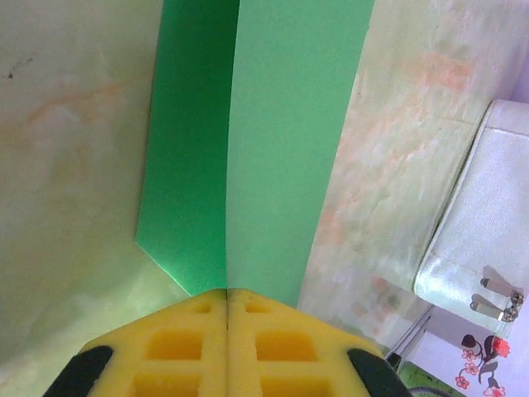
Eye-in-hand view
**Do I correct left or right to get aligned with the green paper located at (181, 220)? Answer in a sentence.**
In this image, the green paper located at (181, 220) sits on the gripper's left.

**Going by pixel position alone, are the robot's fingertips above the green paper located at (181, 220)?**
No.

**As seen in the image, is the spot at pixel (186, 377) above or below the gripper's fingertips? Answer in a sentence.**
In the image, the spot at pixel (186, 377) is below the gripper's fingertips.

